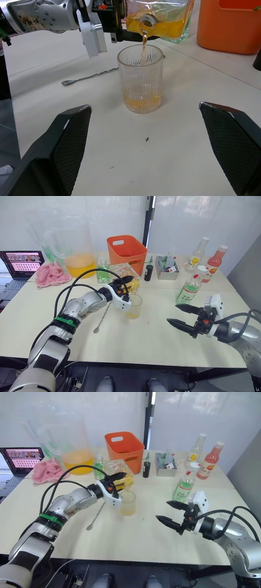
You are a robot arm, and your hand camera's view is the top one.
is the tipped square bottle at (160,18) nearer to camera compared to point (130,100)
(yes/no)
yes
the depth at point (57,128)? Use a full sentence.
Relative to the camera, point (57,128) sits at a depth of 6.8 cm.
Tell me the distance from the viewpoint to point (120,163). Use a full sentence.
In this image, the depth of point (120,163) is roughly 21.4 cm.
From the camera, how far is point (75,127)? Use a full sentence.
Looking through the camera, point (75,127) is about 7.6 cm away.
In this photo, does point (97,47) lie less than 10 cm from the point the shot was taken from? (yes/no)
no
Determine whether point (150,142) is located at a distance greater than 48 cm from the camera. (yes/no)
no
